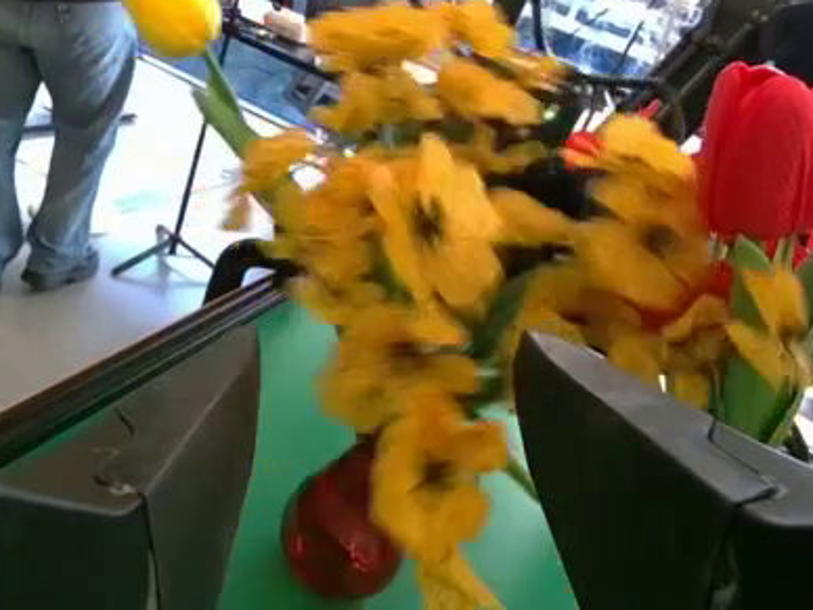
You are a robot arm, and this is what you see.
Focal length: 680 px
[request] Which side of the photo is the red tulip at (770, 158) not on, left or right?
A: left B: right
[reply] A
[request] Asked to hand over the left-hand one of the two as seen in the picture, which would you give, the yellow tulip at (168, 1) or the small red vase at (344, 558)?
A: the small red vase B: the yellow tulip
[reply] B
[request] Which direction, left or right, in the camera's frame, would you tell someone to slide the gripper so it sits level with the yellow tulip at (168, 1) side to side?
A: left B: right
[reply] A
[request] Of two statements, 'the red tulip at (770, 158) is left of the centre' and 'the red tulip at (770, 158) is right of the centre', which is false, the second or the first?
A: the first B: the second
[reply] A
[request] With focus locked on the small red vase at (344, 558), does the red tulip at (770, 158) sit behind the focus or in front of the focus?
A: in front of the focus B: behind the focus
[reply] A
